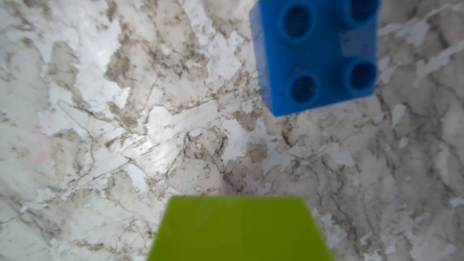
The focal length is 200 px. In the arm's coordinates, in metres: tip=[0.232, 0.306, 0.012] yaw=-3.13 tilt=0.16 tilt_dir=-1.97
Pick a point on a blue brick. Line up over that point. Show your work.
Blue brick: at (313, 25)
Where the gripper would land: (226, 229)
Error right in the image ~ 0.020 m
Error up in the image ~ 0.085 m
Image right, in the arm's axes = (cos(yaw), sin(yaw)) = (cos(-3.13), sin(-3.13)) = (-1.000, -0.012)
Image up, in the arm's axes = (-sin(yaw), cos(yaw)) = (0.012, -1.000)
Move = error right * image right + error up * image up = 0.020 * (-1.000, -0.012) + 0.085 * (0.012, -1.000) = (-0.019, -0.085) m
Target = tip + move = (0.232, 0.306) + (-0.019, -0.085) = (0.213, 0.221) m
Length of the move = sqrt((-0.019)**2 + (-0.085)**2) = 0.087 m
Lined up before moving (within 0.02 m)? 0.087 >= 0.02, so no
